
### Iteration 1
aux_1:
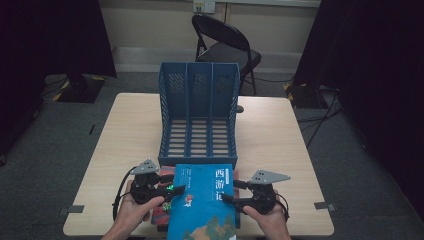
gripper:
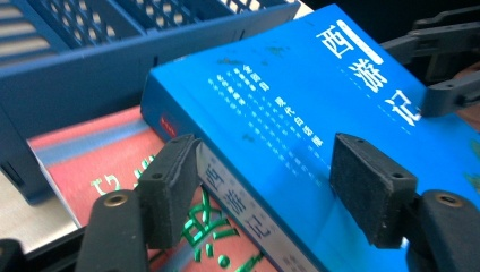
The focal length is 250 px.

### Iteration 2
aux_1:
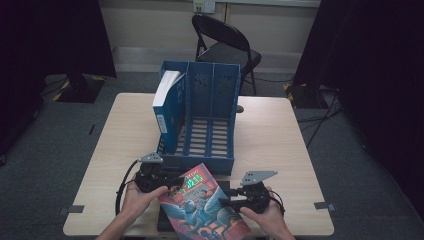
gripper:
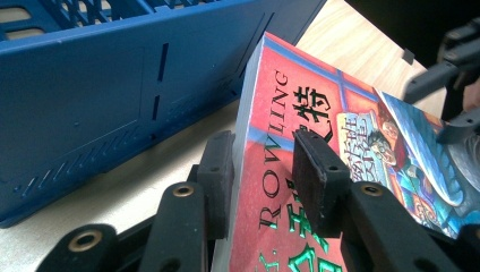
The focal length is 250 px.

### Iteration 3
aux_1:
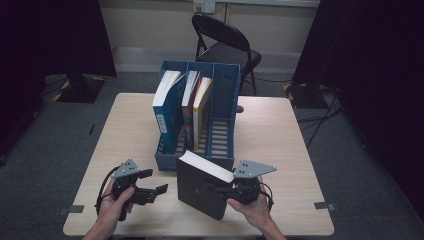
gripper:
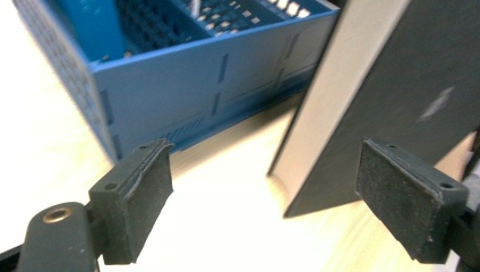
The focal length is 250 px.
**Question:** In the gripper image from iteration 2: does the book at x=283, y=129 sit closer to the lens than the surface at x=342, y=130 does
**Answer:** yes

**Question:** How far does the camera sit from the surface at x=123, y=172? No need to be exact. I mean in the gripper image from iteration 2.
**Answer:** Its depth is about 15 cm.

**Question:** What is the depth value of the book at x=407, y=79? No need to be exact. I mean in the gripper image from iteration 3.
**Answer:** Approximately 13 cm.

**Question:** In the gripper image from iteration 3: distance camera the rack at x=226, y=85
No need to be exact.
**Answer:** Roughly 20 cm from the viewpoint.

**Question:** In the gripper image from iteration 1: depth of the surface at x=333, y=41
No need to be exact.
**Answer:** 17 cm, roughly.

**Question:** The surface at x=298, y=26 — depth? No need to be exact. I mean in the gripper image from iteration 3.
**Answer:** 21 cm from the camera.

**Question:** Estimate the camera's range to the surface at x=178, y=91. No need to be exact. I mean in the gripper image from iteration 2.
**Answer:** The camera is 14 cm from the surface at x=178, y=91.

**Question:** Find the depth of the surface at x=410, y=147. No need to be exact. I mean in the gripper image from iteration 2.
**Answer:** Roughly 15 cm from the viewpoint.

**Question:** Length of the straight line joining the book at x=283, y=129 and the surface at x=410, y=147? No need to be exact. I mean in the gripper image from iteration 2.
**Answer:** That's roughly 10 cm.

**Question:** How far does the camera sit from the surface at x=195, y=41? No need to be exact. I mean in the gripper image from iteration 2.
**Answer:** 12 cm or so.

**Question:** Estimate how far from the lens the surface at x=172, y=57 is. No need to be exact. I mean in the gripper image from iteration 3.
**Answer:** 14 cm, roughly.

